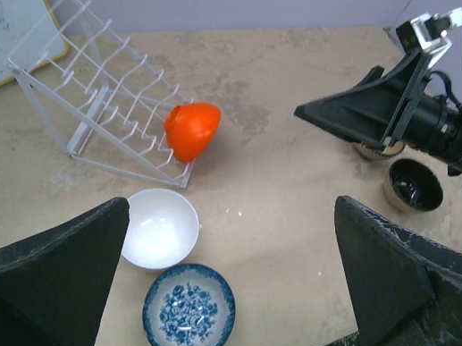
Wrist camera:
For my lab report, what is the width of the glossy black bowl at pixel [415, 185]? 116 mm
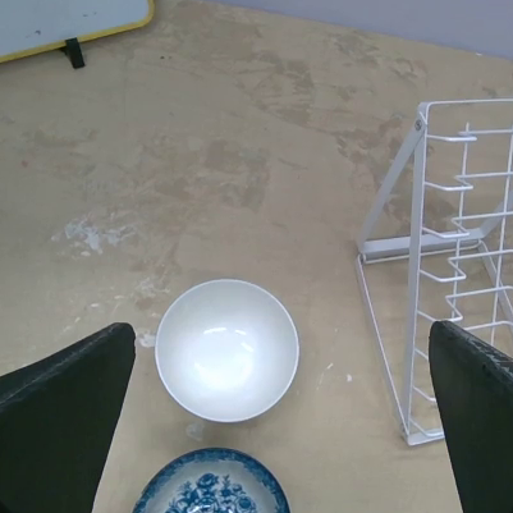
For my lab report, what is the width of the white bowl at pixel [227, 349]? 119 mm
